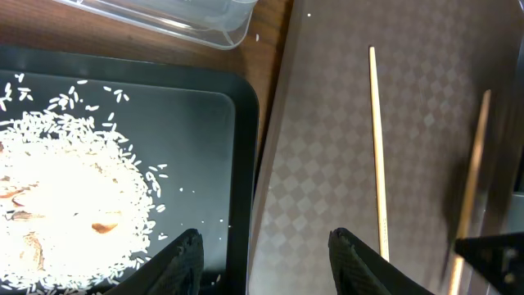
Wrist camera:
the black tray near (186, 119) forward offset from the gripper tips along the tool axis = 5.1 inches
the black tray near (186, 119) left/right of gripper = Left
